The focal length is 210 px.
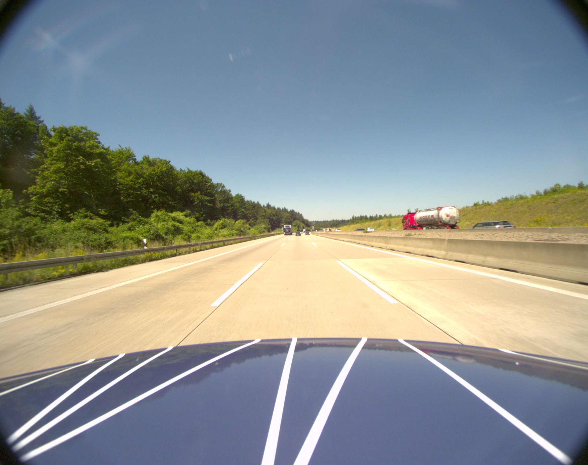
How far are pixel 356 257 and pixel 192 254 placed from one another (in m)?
12.7

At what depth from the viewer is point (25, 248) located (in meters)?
10.8

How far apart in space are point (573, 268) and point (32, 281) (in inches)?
638

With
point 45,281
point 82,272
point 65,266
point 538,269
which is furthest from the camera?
point 82,272

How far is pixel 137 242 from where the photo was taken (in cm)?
1597

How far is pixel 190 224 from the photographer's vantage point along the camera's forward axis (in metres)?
31.9

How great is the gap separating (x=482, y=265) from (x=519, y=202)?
40112 millimetres

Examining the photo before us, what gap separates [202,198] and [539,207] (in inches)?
2458

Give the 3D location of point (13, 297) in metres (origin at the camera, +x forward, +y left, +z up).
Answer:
(5.99, 8.18, -1.82)

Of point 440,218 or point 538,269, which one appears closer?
point 538,269

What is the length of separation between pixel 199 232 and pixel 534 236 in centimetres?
3536

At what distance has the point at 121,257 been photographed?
34.2 ft

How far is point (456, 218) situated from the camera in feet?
89.9

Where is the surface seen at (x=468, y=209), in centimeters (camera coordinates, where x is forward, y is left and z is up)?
(2697, -2265, 323)

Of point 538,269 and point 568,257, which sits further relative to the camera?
point 538,269

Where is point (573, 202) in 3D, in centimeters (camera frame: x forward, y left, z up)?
(2626, -3538, 409)

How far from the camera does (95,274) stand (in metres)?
8.84

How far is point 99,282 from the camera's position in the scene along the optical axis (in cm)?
766

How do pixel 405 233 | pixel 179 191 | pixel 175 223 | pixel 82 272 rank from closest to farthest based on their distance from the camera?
pixel 82 272, pixel 405 233, pixel 175 223, pixel 179 191

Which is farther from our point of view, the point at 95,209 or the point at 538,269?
the point at 95,209

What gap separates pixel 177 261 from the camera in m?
12.7

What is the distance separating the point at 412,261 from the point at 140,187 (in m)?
52.3

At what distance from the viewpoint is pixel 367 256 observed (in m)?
12.2
